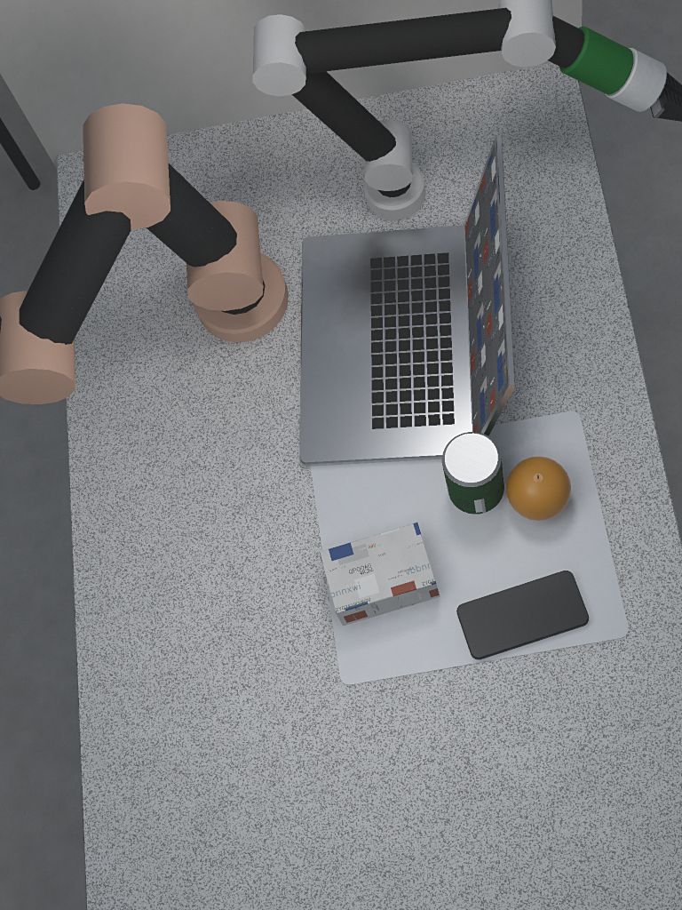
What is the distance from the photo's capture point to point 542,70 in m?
2.063

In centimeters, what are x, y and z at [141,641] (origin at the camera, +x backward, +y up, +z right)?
(-181.9, -24.4, -26.1)

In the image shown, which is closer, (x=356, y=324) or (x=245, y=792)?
(x=245, y=792)

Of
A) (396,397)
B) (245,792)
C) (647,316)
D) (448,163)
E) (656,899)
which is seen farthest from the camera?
(647,316)

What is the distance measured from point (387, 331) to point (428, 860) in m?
0.706

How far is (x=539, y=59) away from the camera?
5.681 ft

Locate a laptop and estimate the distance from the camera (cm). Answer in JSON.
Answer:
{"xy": [407, 335], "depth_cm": 191.3}

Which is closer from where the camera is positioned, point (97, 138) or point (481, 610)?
point (97, 138)

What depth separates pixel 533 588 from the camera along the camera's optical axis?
175.8cm

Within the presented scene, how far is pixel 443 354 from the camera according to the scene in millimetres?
1894

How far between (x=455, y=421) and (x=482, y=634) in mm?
293

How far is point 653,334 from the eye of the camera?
8.734ft

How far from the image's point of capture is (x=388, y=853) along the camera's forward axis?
1672mm

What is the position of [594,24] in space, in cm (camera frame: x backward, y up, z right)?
(-295.1, 91.5, 53.9)

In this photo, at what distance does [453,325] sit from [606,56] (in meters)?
0.405

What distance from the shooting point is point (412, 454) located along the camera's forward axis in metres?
1.846

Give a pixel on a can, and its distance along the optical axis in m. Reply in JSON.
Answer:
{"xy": [473, 472], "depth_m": 1.719}

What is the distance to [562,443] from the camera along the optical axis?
6.017ft

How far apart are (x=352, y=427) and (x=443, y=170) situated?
1.404ft
